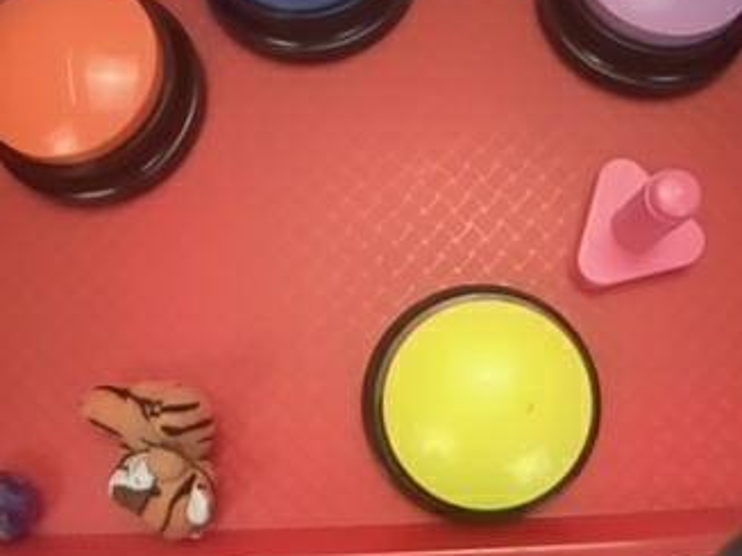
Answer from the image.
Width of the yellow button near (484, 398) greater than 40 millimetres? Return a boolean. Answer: True
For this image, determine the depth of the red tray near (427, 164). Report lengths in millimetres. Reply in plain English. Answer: The z-distance from the camera to the red tray near (427, 164) is 286 millimetres.
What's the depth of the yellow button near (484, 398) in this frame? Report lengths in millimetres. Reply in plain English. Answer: In this image, the depth of the yellow button near (484, 398) is roughly 247 millimetres.
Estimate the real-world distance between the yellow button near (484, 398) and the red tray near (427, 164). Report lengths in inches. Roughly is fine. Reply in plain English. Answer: The estimated distance from the red tray near (427, 164) to the yellow button near (484, 398) is 4 inches.
